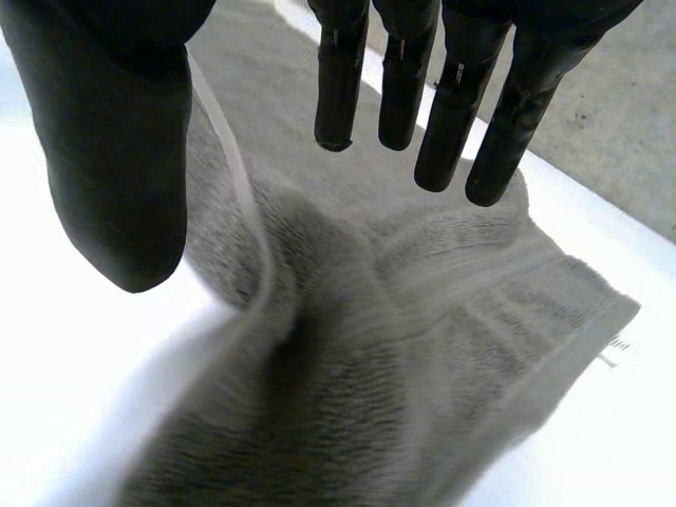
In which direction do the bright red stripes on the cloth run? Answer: The cloth has no bright red stripes, as it is a plain greyish colour.
Check: the spot at pixel [618, 350] nearer than 30 inches to camera? Answer yes or no. Answer: yes
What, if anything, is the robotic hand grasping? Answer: The robotic hand does not appear to be grasping anything.
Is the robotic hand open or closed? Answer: The robotic hand is open, with its fingers extended and its thumb held apart from them.
Let me check the distance from the spot at pixel [644, 325] to the spot at pixel [640, 268]. Measure in inches. Answer: 5.0
